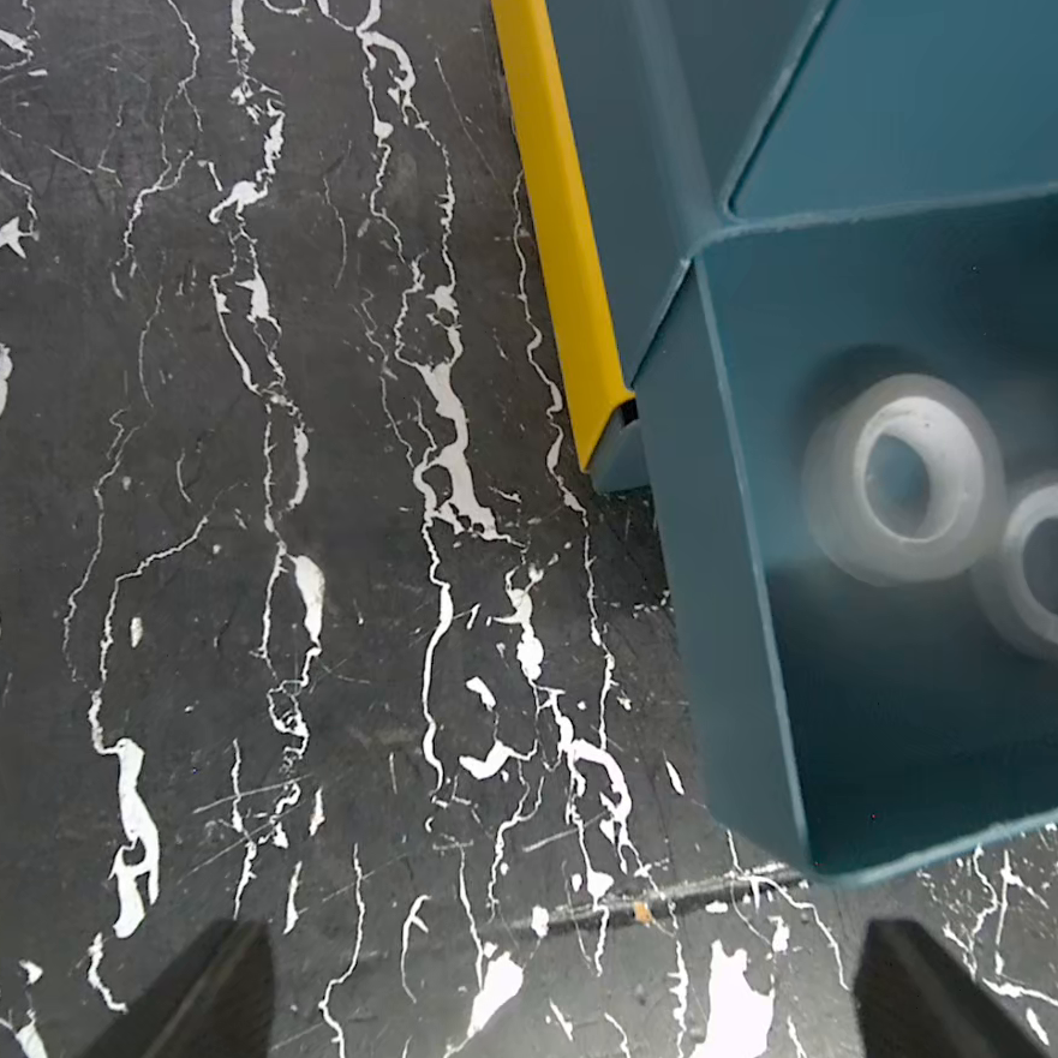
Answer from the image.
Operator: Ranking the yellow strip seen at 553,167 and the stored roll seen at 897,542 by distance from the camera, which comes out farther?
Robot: the yellow strip
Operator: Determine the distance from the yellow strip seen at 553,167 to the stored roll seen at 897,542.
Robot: 0.139 m
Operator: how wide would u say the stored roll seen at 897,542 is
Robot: 0.047 m
